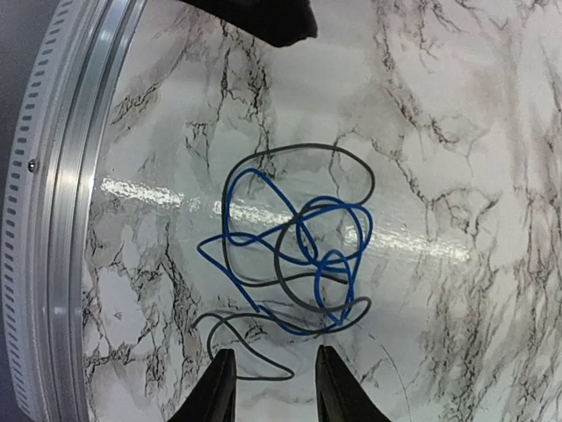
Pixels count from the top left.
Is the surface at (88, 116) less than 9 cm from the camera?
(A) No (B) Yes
A
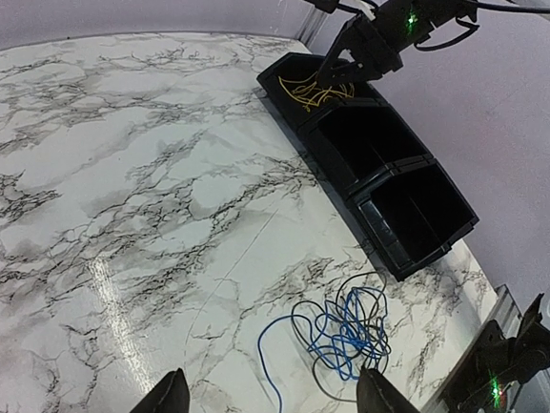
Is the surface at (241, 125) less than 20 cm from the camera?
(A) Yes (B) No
B
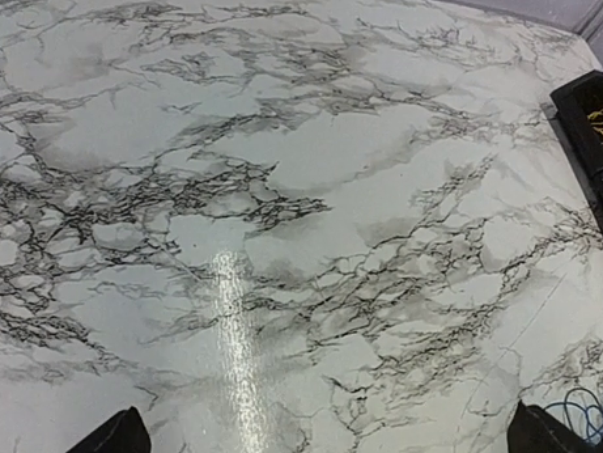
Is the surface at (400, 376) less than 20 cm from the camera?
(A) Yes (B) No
B
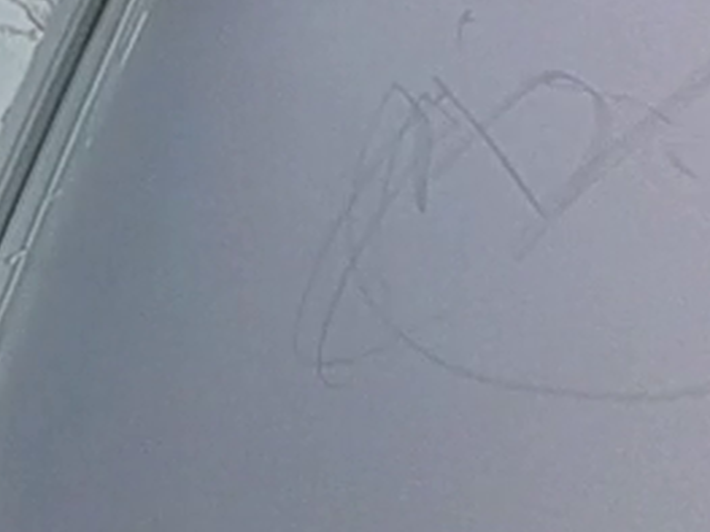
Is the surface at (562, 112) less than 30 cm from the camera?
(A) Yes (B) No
A
